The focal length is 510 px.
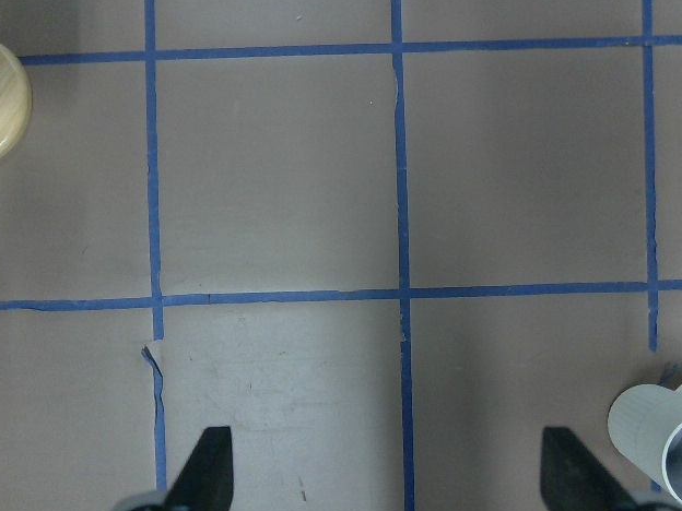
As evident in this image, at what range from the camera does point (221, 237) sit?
1.619 feet

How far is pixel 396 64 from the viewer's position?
489 mm

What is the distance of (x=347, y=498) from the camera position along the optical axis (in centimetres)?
49.4

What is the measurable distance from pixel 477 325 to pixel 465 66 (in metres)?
0.253

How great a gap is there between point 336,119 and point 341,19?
9.8 centimetres

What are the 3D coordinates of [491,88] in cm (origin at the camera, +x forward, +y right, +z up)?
(48.8, 14.6, 16.2)

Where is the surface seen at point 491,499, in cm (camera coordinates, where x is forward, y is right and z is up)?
(49.3, 14.7, -23.9)

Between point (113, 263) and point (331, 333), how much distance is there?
0.735 feet

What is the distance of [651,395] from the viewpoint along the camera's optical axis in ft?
1.496

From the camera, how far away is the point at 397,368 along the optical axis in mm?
492

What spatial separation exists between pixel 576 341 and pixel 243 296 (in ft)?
1.074

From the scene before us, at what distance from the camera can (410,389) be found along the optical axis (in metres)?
0.493

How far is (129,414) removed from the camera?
0.496 m

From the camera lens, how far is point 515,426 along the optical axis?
492mm

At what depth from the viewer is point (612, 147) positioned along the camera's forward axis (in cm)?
48.7

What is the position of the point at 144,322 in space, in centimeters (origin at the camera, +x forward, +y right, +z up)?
(49.5, -19.1, -6.6)

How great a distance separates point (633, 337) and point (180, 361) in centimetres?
44.2

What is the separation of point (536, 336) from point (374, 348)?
0.158 metres
